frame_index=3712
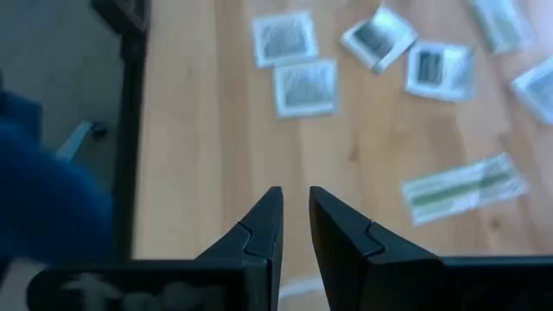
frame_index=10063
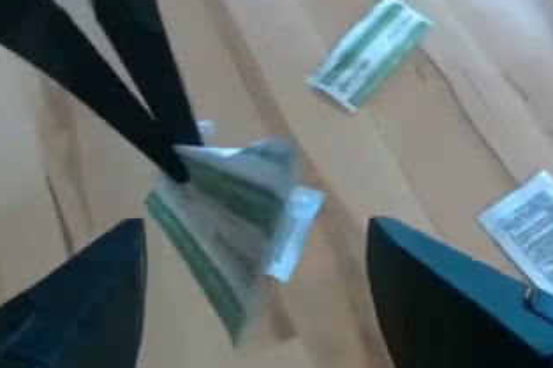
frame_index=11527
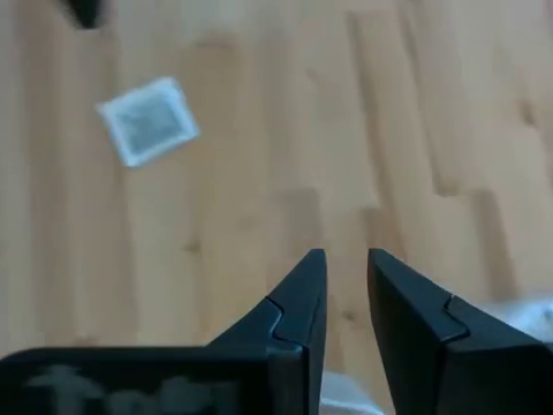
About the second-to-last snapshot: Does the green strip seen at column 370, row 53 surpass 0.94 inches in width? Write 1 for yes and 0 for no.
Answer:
1
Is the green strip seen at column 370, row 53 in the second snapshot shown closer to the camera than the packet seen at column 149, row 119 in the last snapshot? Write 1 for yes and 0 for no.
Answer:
0
